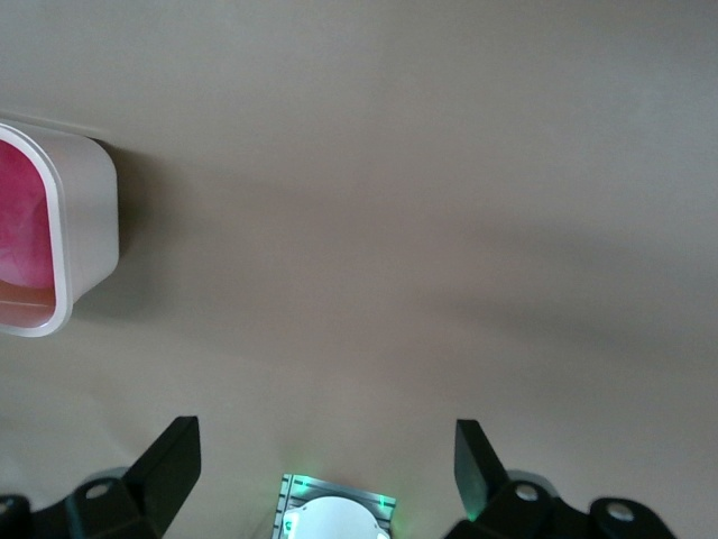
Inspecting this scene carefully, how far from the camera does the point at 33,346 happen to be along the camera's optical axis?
2.227 ft

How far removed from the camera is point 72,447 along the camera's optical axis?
752mm

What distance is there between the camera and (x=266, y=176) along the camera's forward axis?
21.49 inches

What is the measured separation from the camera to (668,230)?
524 mm

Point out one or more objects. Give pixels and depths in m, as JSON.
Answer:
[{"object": "pink toy", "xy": [22, 220], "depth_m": 0.489}]

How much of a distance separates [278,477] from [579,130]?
0.685 metres

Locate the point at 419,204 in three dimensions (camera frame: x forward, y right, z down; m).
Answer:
(0.542, 0.071, -0.083)

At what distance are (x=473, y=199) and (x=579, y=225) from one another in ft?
0.440

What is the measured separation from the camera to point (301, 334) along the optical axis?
625 mm

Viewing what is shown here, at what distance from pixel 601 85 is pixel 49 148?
58.8 centimetres

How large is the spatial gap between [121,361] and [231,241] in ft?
0.932

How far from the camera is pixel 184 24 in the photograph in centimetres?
48.9

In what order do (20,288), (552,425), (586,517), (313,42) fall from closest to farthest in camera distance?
(586,517)
(313,42)
(20,288)
(552,425)

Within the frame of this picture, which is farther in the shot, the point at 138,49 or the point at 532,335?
the point at 532,335

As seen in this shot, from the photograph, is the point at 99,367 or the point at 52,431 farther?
the point at 52,431

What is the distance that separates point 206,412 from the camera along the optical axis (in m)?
0.694

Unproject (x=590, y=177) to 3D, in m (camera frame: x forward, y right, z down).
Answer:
(0.510, 0.271, -0.110)

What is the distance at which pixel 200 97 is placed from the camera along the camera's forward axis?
20.37 inches
